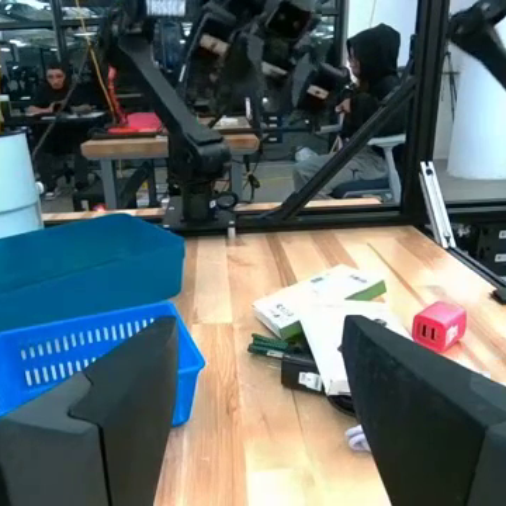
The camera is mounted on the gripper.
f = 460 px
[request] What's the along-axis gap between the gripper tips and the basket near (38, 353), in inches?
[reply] 9.5 in in the pointing direction.
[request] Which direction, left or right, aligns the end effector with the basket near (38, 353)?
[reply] Left for the basket near (38, 353).
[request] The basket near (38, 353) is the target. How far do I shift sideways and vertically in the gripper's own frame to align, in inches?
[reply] Move 6.7 in to the left and 6.1 in down.
